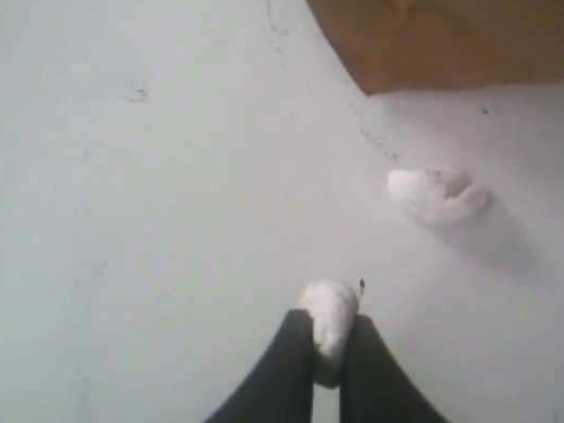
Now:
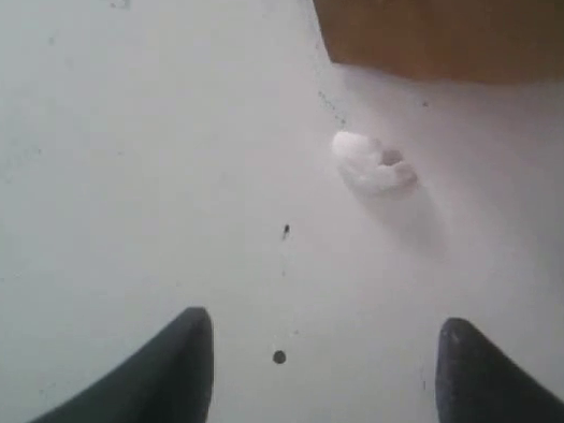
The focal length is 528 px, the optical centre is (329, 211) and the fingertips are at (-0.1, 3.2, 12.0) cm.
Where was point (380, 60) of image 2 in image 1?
[417, 82]
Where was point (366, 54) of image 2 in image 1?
[400, 80]
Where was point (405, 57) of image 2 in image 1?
[443, 74]
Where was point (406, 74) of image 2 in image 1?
[452, 88]
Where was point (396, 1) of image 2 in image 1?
[419, 18]
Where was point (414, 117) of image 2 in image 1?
[475, 130]
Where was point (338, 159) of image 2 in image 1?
[397, 202]
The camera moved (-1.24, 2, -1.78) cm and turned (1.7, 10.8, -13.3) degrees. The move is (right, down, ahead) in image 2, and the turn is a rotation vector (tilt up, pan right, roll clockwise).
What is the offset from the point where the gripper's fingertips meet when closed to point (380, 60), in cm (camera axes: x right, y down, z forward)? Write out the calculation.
Same point in image 1: (417, 82)
Lens distortion: small
With the camera's turn undone = (417, 82) rotated by (-1.7, -10.8, 13.3) degrees = (342, 112)
Disparity in y = 112 - 60 = 52 px
Pixels from centre = 112 - 211 = -99 px
Depth = (focal length * move down - pixels from centre * move ahead) / disparity = (528 * 2 - (-99) * (-1.78)) / 52 = (1056 - 176.22) / 52 = 879.78 / 52 = 16.9 cm
Right of the camera = (x - centre x) * depth / focal length = (380 - 329) * 16.9 / 528 = 1.6 cm
Down from the camera = (y - centre y) * depth / focal length = (60 - 211) * 16.9 / 528 = -4.8 cm
Offset = (right, down, depth) - fingertips = (1.6, -4.8, 16.9) - (-0.1, 3.2, 12.0) = (1.7, -8.0, 4.9) cm
Would the fingertips close on that exact spot? no
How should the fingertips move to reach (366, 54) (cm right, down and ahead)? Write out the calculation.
Same point in image 1: (400, 80)
Lens distortion: small
With the camera's turn undone = (400, 80) rotated by (-1.7, -10.8, 13.3) degrees = (327, 106)
Disparity in y = 106 - 54 = 52 px
Pixels from centre = 106 - 211 = -105 px
Depth = (focal length * move down - pixels from centre * move ahead) / disparity = (528 * 2 - (-105) * (-1.78)) / 52 = (1056 - 186.9) / 52 = 869.1 / 52 = 16.7 cm
Right of the camera = (x - centre x) * depth / focal length = (366 - 329) * 16.7 / 528 = 1.2 cm
Down from the camera = (y - centre y) * depth / focal length = (54 - 211) * 16.7 / 528 = -5.0 cm
Offset = (right, down, depth) - fingertips = (1.2, -5.0, 16.7) - (-0.1, 3.2, 12.0) = (1.3, -8.2, 4.7) cm
Would the fingertips close on that exact spot? no
